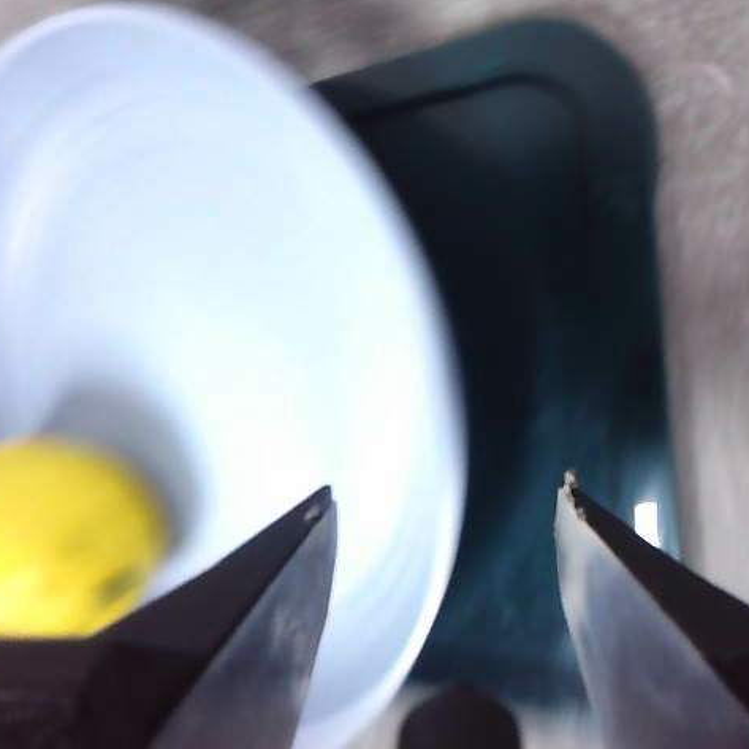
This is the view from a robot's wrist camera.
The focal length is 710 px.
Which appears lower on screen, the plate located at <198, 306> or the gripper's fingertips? The gripper's fingertips.
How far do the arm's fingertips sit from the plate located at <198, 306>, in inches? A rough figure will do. 5 in.
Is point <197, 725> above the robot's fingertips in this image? No.
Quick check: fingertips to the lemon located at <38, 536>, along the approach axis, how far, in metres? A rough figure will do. 0.06 m.
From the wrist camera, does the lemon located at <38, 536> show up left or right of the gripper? Left.
